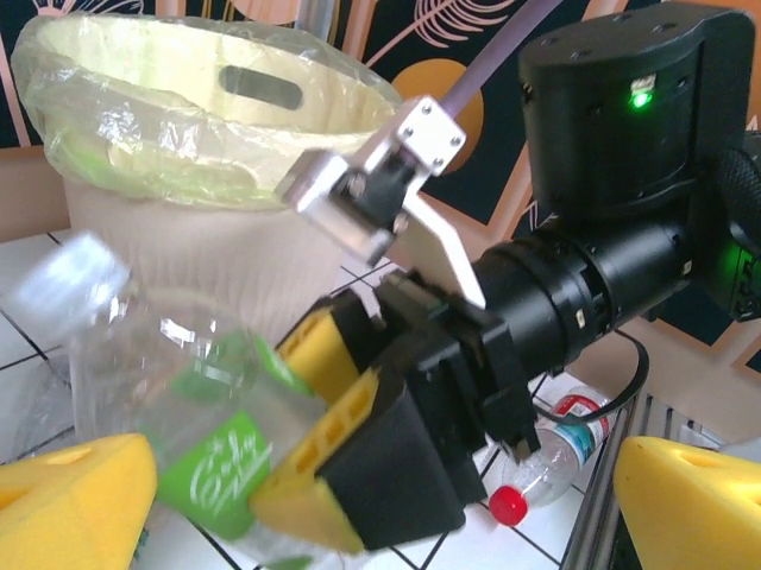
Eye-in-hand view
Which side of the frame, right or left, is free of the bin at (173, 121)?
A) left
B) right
B) right
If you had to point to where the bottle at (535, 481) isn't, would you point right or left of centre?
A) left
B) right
A) left
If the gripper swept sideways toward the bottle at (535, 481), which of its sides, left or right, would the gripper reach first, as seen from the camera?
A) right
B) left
B) left
